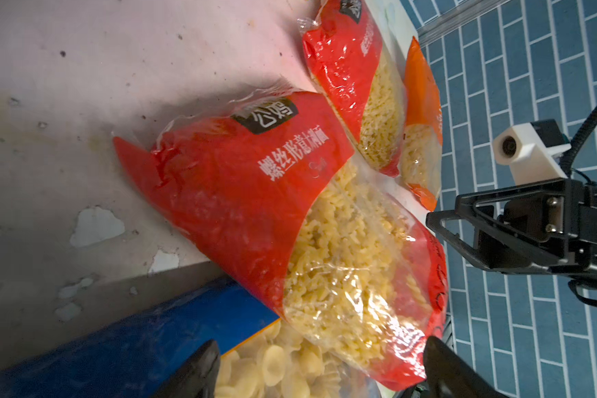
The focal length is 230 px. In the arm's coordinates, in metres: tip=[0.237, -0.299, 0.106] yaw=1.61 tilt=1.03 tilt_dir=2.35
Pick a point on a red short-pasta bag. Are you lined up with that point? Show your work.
Red short-pasta bag: pixel (256, 180)
Going straight down, the gripper lands at: (240, 323)
Gap right in the picture ≈ -0.006 m (measured in the arm's xy plane; from this camera angle, the point appears right of the landing spot)
Gap up in the picture ≈ 0.071 m
Picture right, in the arm's axes = (cos(yaw), sin(yaw)) = (cos(1.61), sin(1.61)) = (-0.039, 0.999)
Picture up, in the arm's axes = (-sin(yaw), cos(yaw)) = (-0.999, -0.039)
Move = gap right × picture right + gap up × picture up = -0.006 × (-0.039, 0.999) + 0.071 × (-0.999, -0.039) = (-0.071, -0.009) m
Target = tip + move = (0.237, -0.299) + (-0.071, -0.009) = (0.166, -0.308) m
Length of the move = √((-0.071)² + (-0.009)²) = 0.072 m
Lined up (within 0.02 m)? 0.072 ≥ 0.02, so no
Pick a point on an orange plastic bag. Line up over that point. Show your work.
Orange plastic bag: pixel (423, 128)
Going straight down, the gripper lands at: (240, 323)
Gap right in the picture ≈ 0.339 m
Gap up in the picture ≈ 0.236 m
Picture right, in the arm's axes = (cos(yaw), sin(yaw)) = (cos(1.61), sin(1.61)) = (-0.039, 0.999)
Picture up, in the arm's axes = (-sin(yaw), cos(yaw)) = (-0.999, -0.039)
Move = gap right × picture right + gap up × picture up = 0.339 × (-0.039, 0.999) + 0.236 × (-0.999, -0.039) = (-0.249, 0.329) m
Target = tip + move = (0.237, -0.299) + (-0.249, 0.329) = (-0.012, 0.030) m
Length of the move = √((-0.249)² + 0.329²) = 0.413 m
Lined up to begin with (within 0.02 m)? 0.413 ≥ 0.02, so no
